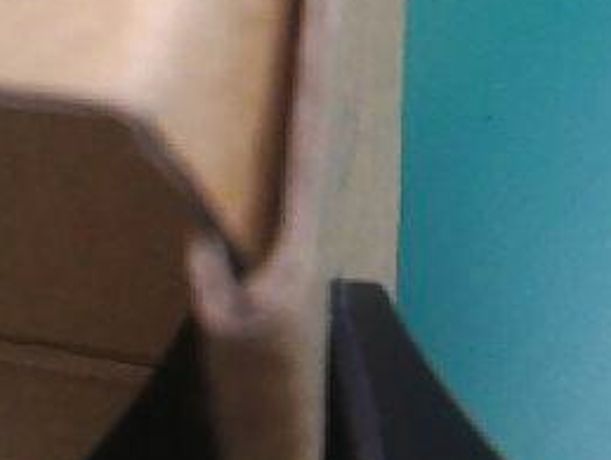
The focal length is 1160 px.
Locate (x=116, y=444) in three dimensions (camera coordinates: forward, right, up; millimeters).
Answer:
(90, -14, -16)

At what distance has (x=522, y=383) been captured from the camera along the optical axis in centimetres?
24.2

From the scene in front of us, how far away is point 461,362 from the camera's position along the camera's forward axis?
0.246m

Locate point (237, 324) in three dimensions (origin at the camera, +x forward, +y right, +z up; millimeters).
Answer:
(81, -5, -6)

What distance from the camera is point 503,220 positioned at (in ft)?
0.835

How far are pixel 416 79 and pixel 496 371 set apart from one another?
70 millimetres

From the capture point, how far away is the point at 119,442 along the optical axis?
0.090m

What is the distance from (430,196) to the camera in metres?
0.260

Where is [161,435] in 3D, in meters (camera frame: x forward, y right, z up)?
(0.091, -0.011, -0.015)

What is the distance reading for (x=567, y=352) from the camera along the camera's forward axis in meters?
0.242

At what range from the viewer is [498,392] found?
242 mm

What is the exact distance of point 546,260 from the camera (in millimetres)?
250

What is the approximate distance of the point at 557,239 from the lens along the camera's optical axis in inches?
9.87
